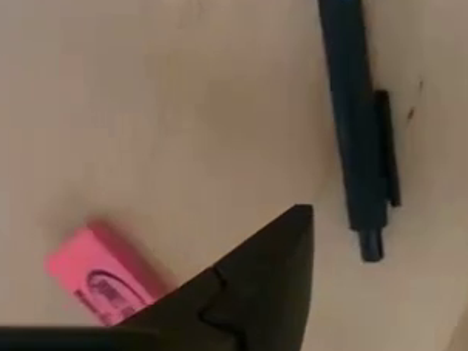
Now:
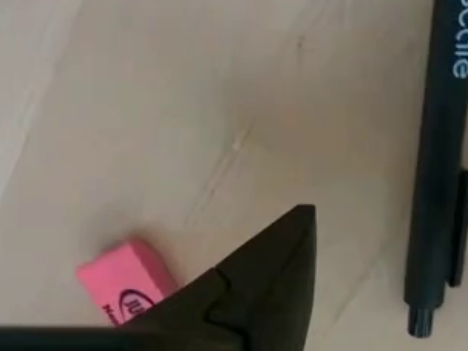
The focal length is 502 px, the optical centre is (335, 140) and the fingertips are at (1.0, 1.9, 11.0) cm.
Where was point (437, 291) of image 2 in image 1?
[380, 212]
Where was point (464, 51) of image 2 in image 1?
out of view
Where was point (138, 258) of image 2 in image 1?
[100, 243]
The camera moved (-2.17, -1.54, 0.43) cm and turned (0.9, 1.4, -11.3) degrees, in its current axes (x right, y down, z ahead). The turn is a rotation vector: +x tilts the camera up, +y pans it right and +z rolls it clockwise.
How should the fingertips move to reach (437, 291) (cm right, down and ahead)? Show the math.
In image 1: (380, 212)
Lens distortion: small
Without the rotation = (380, 212) rotated by (-0.9, -1.4, 11.3) degrees = (352, 226)
Shift in x = 352 - 437 = -85 px
Pixels from centre = 352 - 335 = 17 px
Depth = (focal length * move right - pixels from centre * move ahead) / shift = (502 * (-2.17) - 17 * 0.43) / (-85) = (-1089.34 - 7.31) / (-85) = -1096.65 / (-85) = 12.9 cm
Right of the camera = (x - centre x) * depth / focal length = (437 - 335) * 12.9 / 502 = 2.6 cm
Down from the camera = (y - centre y) * depth / focal length = (291 - 140) * 12.9 / 502 = 3.9 cm
From the fingertips = (right, down, depth) - fingertips = (2.6, 3.9, 12.9) - (1.0, 1.9, 11.0) = (1.6, 2.0, 1.9) cm
Between the fingers? no
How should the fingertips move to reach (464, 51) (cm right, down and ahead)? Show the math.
In image 1: out of view, so can't triangulate
Depth by eye: about 10.8 cm
Right of the camera = (x - centre x) * depth / focal length = (464 - 335) * 10.8 / 502 = 2.8 cm
Down from the camera = (y - centre y) * depth / focal length = (51 - 140) * 10.8 / 502 = -1.9 cm
From the fingertips = (right, down, depth) - fingertips = (2.8, -1.9, 10.8) - (1.0, 1.9, 11.0) = (1.8, -3.8, -0.2) cm
Between the fingers? no
